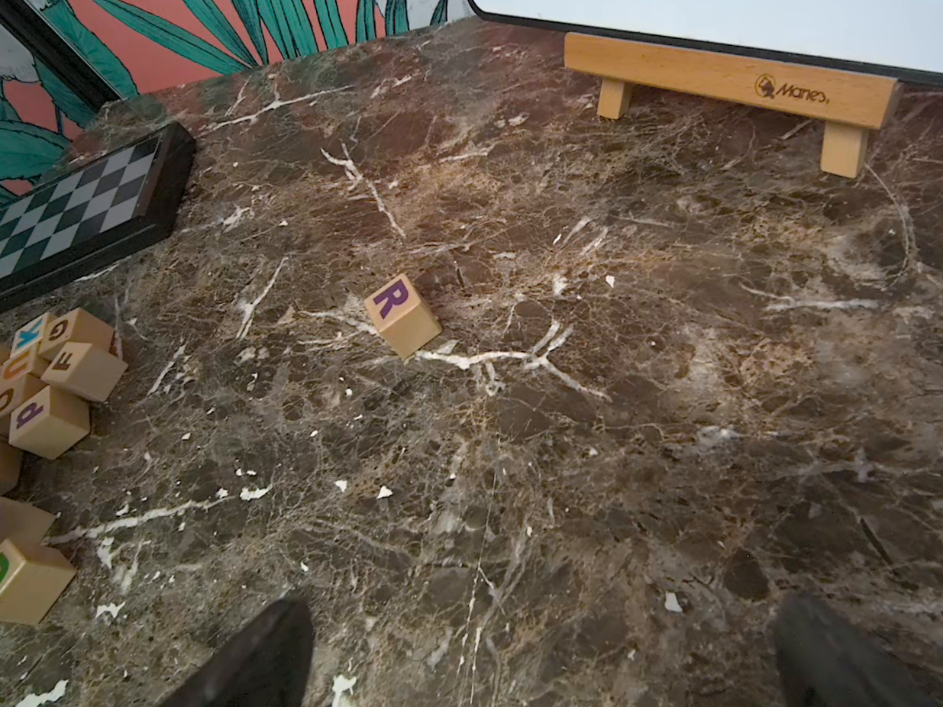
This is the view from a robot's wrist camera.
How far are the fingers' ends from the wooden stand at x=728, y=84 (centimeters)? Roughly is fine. approximately 27 cm
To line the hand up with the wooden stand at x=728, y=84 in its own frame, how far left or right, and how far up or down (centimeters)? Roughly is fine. right: 10 cm and up: 7 cm
